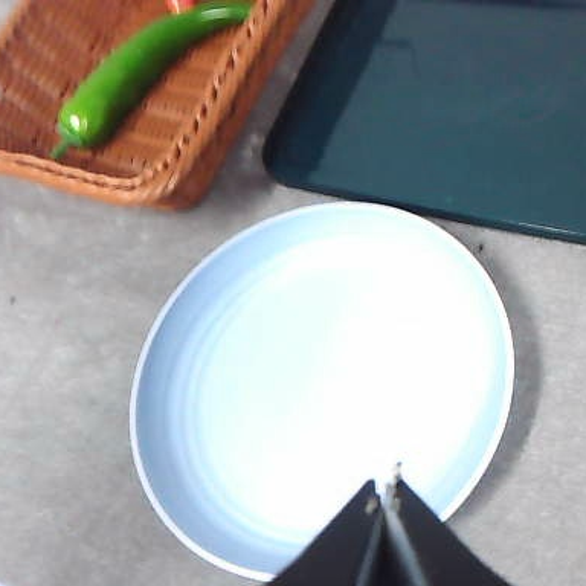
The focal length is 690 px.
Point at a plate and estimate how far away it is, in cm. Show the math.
Location: (333, 350)
Endpoints: (132, 443), (505, 319)
Apparent size = √((505 - 132)² + (443 - 319)²) = 393 px
Real size ≈ 19.6 cm
Depth = focal length × real size / apparent size = 690 × 19.6 / 393 = 34.4 cm
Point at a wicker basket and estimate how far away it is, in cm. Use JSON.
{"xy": [211, 106], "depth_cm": 37.2}
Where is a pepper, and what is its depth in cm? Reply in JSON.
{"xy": [89, 118], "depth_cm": 42.3}
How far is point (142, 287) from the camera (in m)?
0.420
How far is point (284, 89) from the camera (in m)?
0.446
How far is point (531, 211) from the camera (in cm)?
36.3
